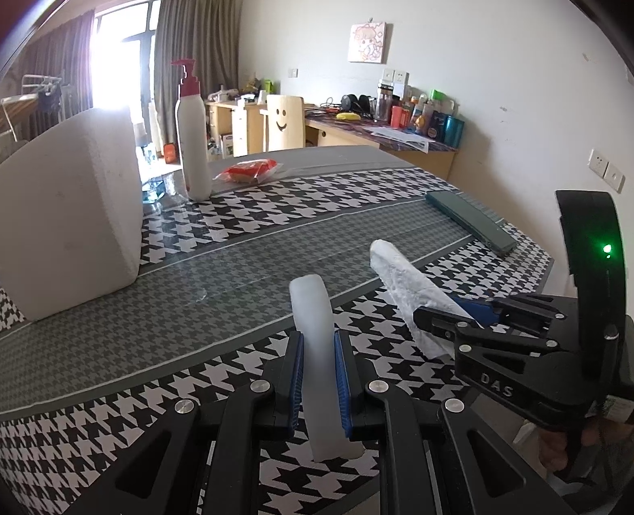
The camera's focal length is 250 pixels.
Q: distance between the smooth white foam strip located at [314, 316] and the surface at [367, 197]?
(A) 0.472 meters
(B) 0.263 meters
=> B
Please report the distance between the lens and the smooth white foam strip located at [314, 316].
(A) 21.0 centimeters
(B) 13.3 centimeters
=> B
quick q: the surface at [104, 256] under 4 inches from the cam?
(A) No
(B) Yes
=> A
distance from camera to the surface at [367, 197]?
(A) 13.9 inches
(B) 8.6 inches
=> A
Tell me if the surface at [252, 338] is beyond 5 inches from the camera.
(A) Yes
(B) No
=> A
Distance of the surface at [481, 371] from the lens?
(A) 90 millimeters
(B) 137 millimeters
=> A
